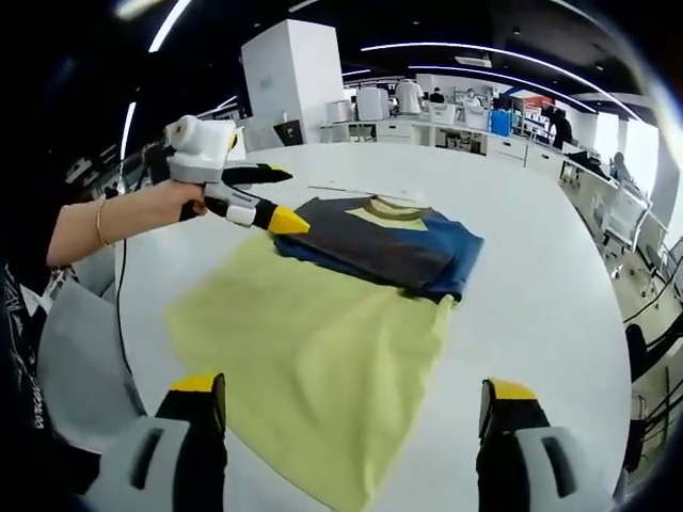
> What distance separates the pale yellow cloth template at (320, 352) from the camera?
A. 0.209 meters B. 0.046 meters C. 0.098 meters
A. 0.209 meters
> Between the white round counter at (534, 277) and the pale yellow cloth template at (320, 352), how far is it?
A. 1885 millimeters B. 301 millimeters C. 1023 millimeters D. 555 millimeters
B. 301 millimeters
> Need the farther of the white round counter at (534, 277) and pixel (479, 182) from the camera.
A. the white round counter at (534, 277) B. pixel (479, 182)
B. pixel (479, 182)
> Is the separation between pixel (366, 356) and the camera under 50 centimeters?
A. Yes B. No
A. Yes
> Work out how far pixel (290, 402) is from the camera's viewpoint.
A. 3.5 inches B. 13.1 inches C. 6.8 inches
C. 6.8 inches
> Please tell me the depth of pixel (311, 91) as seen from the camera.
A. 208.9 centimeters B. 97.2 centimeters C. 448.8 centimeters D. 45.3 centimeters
A. 208.9 centimeters
